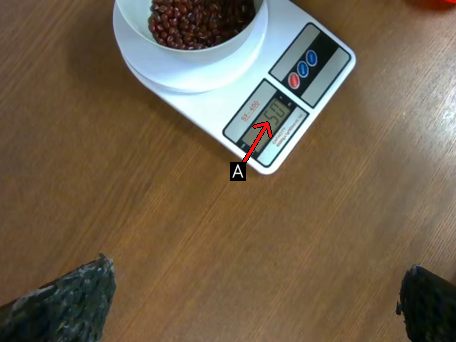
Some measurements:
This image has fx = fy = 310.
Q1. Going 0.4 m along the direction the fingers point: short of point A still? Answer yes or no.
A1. No.

